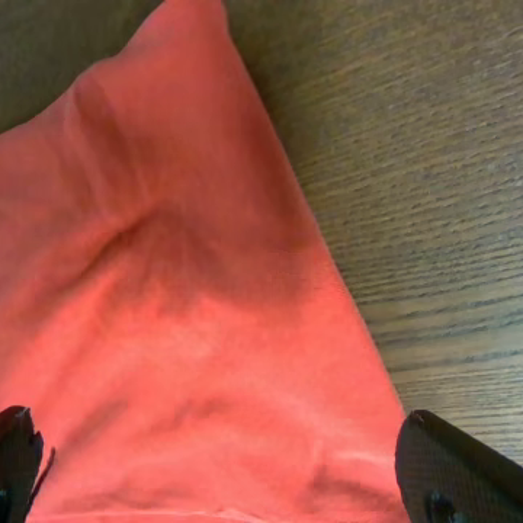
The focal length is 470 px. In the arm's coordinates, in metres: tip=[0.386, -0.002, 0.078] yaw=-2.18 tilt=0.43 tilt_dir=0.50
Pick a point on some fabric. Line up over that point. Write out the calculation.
Fabric: pixel (109, 284)
Going straight down, the gripper lands at: (306, 303)
Gap right in the image ≈ -0.081 m
Gap up in the image ≈ -0.001 m
Image right, in the arm's axes = (cos(yaw), sin(yaw)) = (cos(-2.18), sin(-2.18)) = (-0.572, -0.820)
Image up, in the arm's axes = (-sin(yaw), cos(yaw)) = (0.820, -0.572)
Move = gap right × image right + gap up × image up = -0.081 × (-0.572, -0.820) + (-0.001) × (0.820, -0.572) = (0.046, 0.067) m
New position = tip + move = (0.386, -0.002) + (0.046, 0.067) = (0.432, 0.065) m
Length of the move = √(0.046² + 0.067²) = 0.081 m
Lined up before the move (within 0.02 m)? 0.081 ≥ 0.02, so no
